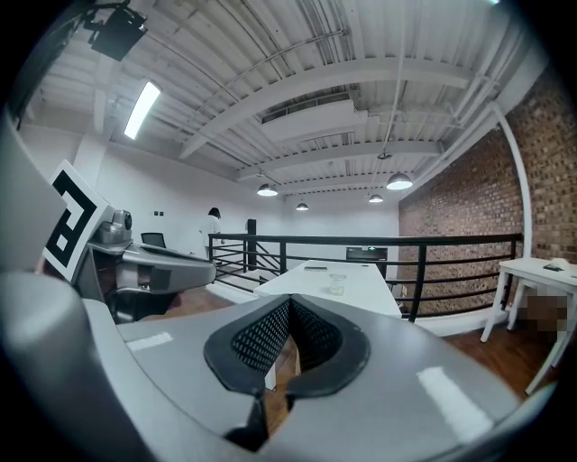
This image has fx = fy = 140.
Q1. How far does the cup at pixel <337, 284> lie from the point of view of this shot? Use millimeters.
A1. 501 mm

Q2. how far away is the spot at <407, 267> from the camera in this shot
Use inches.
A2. 159.1 in

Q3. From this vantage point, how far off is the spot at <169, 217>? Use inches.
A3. 100.9 in

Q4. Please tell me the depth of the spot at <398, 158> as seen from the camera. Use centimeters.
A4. 289.9 cm

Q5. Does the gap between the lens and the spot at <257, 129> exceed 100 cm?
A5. yes

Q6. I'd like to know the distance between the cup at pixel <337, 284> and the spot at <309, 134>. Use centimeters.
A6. 242.6 cm

